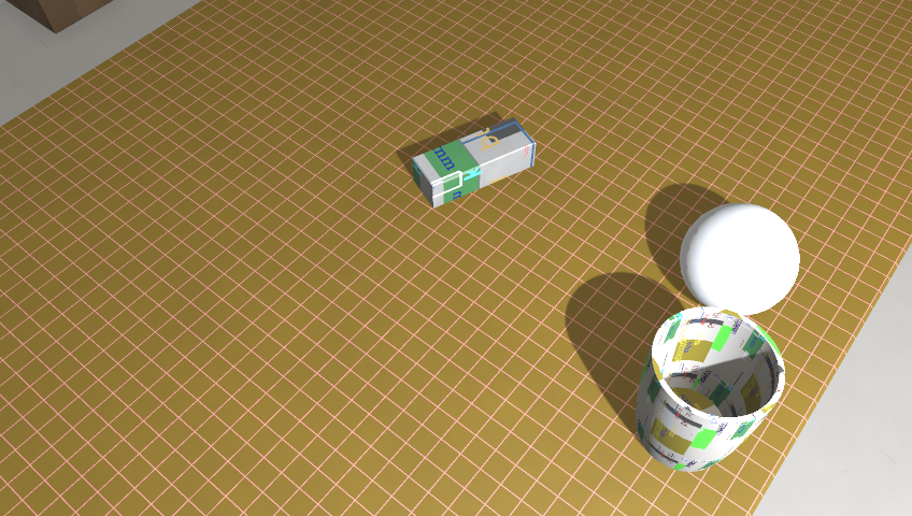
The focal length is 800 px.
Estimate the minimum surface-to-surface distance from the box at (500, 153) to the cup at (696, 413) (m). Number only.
0.177
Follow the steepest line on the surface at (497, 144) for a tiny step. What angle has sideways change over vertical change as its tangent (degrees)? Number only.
90
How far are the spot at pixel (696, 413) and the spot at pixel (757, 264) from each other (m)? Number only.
0.112
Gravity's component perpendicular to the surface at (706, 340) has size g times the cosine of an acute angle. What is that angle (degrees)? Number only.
88
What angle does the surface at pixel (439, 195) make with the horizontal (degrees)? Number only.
90
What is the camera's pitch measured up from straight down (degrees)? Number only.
36
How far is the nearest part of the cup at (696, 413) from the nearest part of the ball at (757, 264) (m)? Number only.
0.037
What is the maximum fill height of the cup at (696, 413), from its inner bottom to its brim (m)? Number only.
0.073
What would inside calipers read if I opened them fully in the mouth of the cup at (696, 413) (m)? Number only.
0.058
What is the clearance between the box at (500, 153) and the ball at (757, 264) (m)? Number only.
0.121
